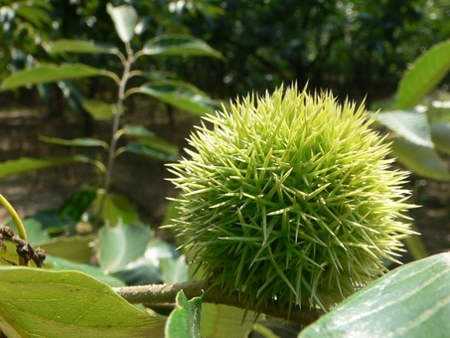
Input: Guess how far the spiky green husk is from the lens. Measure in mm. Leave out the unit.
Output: 221
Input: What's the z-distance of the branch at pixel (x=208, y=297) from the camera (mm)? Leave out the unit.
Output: 224
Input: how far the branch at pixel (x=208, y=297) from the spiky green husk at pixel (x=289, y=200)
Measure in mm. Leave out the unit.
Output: 37
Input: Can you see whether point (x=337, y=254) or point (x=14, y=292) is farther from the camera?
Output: point (x=337, y=254)
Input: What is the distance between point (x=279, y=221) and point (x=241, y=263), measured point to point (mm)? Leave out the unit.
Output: 17
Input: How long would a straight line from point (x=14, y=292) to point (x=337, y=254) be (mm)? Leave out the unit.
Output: 89
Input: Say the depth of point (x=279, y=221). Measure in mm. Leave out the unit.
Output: 220
